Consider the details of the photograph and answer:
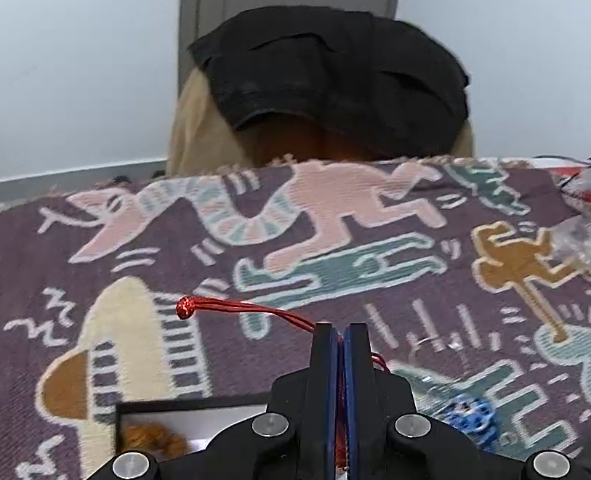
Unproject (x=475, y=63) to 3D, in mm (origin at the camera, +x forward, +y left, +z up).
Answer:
(1292, -580, 575)

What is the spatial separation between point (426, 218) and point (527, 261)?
134 millimetres

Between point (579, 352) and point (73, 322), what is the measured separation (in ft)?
1.553

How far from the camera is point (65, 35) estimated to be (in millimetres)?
1327

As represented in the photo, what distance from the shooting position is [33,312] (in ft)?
1.155

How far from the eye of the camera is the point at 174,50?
1517mm

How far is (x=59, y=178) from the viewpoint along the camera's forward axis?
5.449 feet

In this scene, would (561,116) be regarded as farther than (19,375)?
Yes

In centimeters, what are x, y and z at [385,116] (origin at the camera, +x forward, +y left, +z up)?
(68.6, -14.2, 19.7)

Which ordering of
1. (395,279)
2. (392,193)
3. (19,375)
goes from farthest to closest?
(392,193) > (395,279) > (19,375)

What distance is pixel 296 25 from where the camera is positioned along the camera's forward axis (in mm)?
670

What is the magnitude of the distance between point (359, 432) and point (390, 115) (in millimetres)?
663

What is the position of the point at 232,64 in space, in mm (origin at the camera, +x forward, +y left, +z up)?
(631, 99, 261)

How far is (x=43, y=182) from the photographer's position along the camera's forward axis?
64.68 inches

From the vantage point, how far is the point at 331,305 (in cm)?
40.2

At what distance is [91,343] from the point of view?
0.341 meters

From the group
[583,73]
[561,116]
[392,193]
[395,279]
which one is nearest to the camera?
[395,279]

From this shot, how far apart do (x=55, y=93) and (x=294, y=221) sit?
4.641ft

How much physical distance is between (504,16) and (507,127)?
0.350m

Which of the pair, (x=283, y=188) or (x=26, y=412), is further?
(x=283, y=188)

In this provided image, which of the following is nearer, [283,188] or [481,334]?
[481,334]

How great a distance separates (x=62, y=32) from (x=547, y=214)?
5.177 feet

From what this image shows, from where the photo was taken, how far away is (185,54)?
1.526 metres
